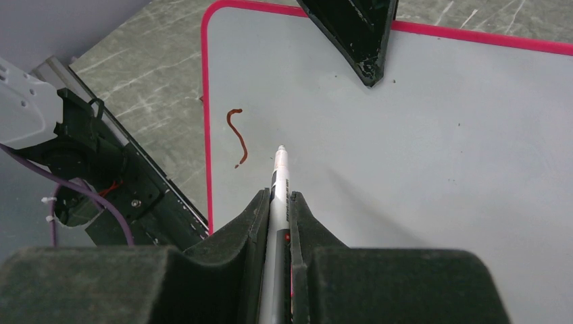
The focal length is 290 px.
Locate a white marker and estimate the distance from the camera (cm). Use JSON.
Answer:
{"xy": [280, 172], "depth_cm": 15.6}

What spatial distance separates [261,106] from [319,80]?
54 mm

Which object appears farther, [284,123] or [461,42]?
[284,123]

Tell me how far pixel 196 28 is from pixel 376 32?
46.0 centimetres

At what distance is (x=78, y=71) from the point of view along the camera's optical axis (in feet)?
1.782

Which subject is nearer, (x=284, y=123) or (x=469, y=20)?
(x=284, y=123)

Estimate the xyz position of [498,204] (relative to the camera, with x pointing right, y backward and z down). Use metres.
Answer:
(0.153, -0.215, 0.032)

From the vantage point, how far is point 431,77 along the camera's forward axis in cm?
19.4

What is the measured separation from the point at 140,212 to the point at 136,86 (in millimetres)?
235

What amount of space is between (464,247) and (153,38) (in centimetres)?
59.3

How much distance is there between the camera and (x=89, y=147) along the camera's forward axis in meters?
0.350

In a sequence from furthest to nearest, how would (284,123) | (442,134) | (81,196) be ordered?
(81,196)
(284,123)
(442,134)

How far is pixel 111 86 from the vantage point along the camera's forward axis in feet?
1.706

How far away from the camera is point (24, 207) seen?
44.8cm

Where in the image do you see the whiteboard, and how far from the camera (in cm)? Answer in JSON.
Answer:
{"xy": [439, 134], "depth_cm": 20.8}

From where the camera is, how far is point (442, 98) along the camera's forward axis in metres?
0.198

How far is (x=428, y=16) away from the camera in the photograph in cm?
48.9

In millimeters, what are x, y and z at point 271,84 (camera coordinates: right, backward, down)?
(-16, -231, -61)

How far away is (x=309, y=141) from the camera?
0.791ft
